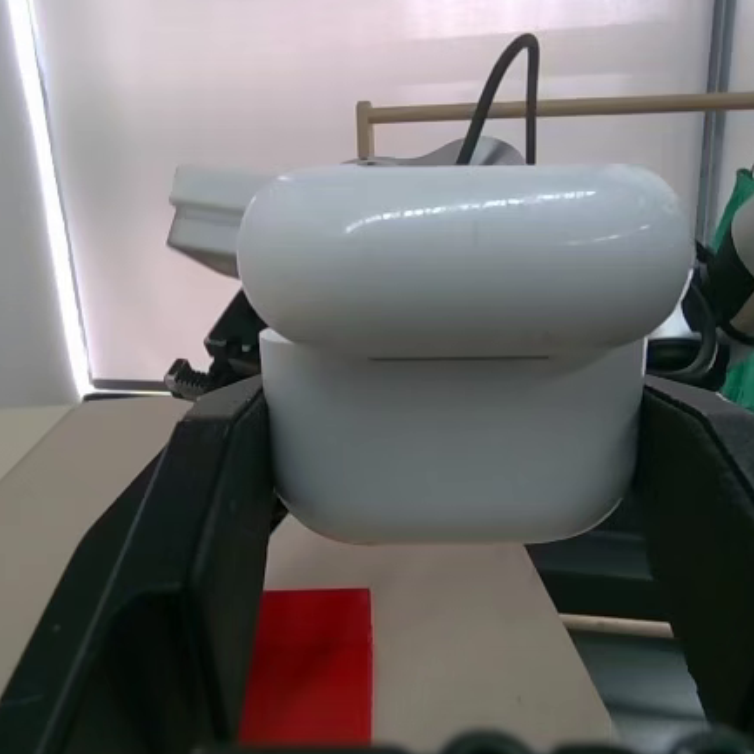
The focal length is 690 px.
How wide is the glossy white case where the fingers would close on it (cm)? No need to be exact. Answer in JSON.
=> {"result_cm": 5}
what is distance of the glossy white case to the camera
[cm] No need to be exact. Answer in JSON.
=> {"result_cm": 8}
